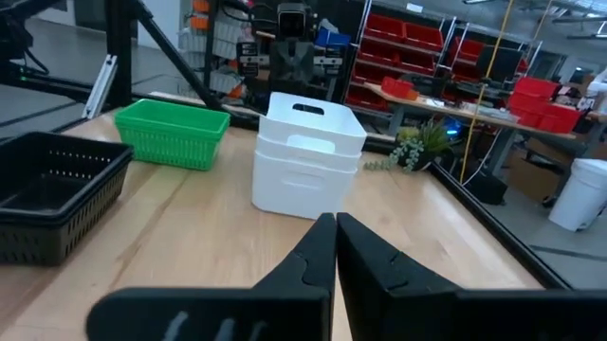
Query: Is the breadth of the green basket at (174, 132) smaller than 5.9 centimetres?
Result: no
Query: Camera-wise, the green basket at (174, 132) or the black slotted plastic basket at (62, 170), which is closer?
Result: black slotted plastic basket
